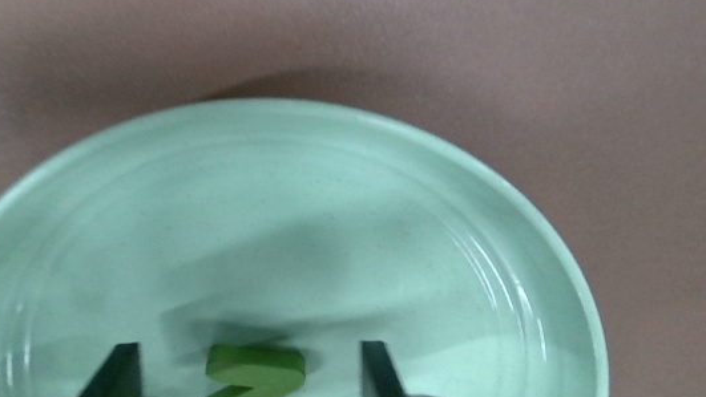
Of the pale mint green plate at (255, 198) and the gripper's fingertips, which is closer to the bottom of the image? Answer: The gripper's fingertips are closer to the bottom edge than the pale mint green plate at (255, 198).
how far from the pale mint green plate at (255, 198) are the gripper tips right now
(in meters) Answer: It measures 0.054 meters.
